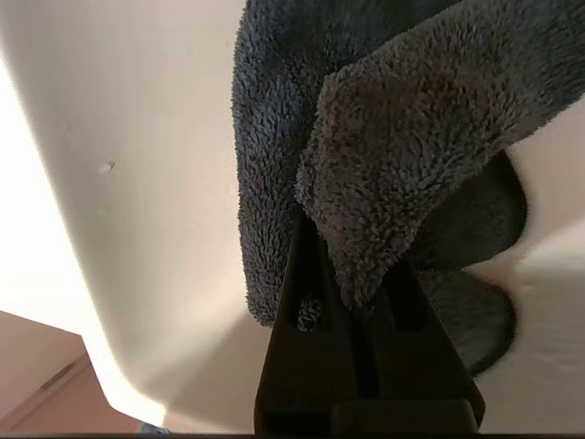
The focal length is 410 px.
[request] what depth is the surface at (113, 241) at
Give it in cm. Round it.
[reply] 18
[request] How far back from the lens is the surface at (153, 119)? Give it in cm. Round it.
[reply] 18
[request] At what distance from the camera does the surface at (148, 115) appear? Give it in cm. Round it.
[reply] 18
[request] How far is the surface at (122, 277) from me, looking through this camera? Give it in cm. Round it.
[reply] 18
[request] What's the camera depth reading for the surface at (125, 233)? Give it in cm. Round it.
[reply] 18
